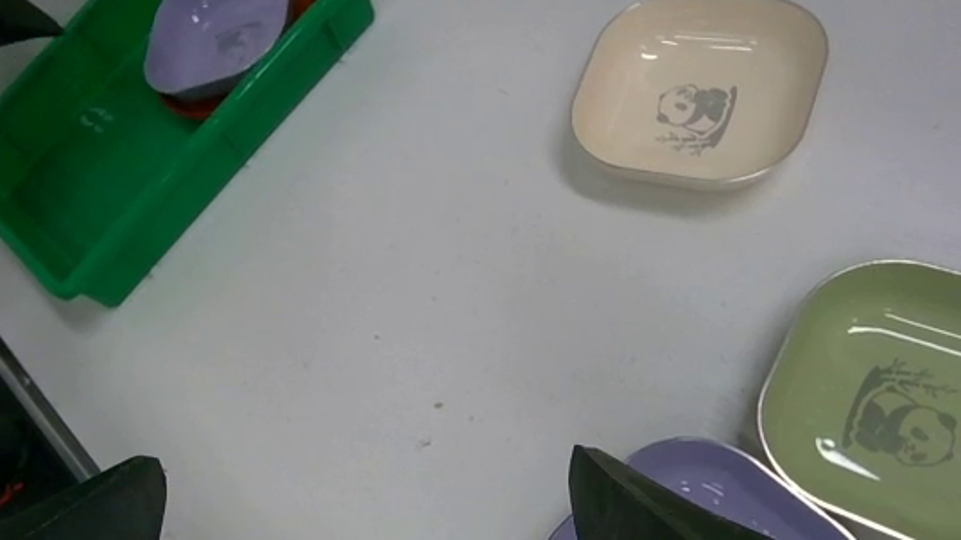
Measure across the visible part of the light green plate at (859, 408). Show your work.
Real span ≈ 13.6 cm
Edge pixels: (859, 266), (859, 521)
Span in pixels = 521 - 266 = 255 px
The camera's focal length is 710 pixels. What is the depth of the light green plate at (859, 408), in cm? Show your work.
Distance from the camera = focal length × real span / span in pixels = 710 × 13.6 / 255 = 37.9 cm
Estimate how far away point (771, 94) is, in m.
0.465
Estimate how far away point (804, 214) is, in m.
0.433
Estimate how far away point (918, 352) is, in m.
0.383
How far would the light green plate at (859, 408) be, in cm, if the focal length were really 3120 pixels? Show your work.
Distance from the camera = focal length × real span / span in pixels = 3120 × 13.6 / 255 = 166.4 cm
